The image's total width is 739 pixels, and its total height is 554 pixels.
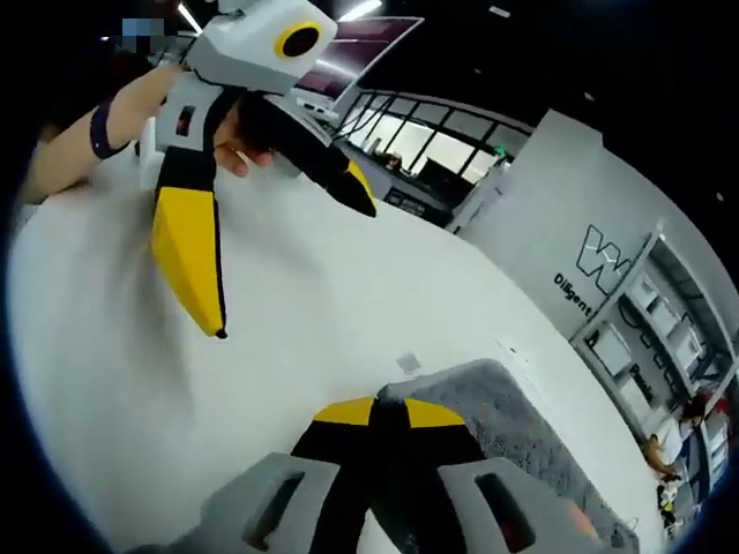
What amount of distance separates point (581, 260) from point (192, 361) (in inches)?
105.72

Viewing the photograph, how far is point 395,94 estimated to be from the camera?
4295mm

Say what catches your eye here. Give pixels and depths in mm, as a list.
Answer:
- towel (525, 418): 157 mm

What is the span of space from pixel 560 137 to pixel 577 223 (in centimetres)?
98.1

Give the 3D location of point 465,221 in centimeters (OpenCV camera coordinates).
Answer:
(83.4, -68.8, 232.3)

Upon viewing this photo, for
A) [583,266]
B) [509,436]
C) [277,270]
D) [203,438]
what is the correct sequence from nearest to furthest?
1. [203,438]
2. [509,436]
3. [277,270]
4. [583,266]

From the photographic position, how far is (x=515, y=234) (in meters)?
2.241

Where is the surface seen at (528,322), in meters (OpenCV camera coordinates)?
(0.347, 0.082, 0.512)

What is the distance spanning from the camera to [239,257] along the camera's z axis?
0.164 metres

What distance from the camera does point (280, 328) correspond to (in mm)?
139

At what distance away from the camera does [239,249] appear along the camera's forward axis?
0.171 m

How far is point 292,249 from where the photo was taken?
215mm

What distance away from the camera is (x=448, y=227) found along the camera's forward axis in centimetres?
240.8

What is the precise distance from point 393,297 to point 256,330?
0.147m

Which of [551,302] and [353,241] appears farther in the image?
[551,302]

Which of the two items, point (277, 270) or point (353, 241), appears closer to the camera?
point (277, 270)

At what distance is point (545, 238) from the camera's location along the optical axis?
2051 millimetres
